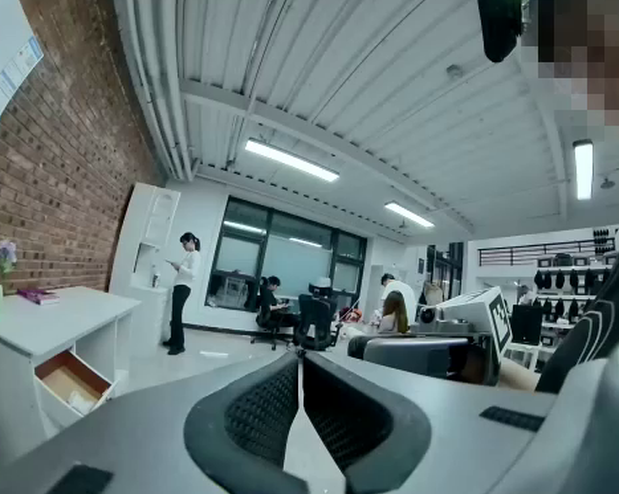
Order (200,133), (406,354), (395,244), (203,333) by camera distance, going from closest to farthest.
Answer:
(406,354) < (200,133) < (203,333) < (395,244)

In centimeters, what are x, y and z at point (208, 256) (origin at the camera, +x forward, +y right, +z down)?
(345.4, -187.5, 16.0)

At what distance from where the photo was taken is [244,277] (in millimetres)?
3905

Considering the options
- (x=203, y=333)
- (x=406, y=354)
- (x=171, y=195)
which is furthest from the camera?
(x=203, y=333)

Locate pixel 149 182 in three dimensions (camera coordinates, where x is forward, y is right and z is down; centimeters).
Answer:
(238.9, -234.8, -99.8)

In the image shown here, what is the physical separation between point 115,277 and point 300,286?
3401 millimetres

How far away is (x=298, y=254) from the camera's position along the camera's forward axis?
4.486m

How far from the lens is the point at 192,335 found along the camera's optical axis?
2.841 meters

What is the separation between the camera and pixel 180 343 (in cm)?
217.6

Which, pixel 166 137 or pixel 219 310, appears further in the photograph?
pixel 219 310

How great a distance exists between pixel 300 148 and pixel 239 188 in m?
1.619

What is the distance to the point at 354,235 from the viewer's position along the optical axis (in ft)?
16.978

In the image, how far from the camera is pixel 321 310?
8.538 ft

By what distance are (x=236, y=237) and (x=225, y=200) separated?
784mm

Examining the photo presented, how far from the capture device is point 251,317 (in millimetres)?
3656

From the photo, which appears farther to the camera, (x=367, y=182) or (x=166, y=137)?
(x=367, y=182)

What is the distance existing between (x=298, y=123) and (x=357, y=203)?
8.071ft

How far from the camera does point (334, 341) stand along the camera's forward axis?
104.54 inches

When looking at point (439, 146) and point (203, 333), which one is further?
point (203, 333)

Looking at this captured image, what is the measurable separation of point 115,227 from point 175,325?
143.8 centimetres

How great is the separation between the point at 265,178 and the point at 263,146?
167.0 cm

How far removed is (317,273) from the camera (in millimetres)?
4614

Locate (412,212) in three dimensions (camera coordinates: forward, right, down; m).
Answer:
(3.300, 1.813, -0.617)
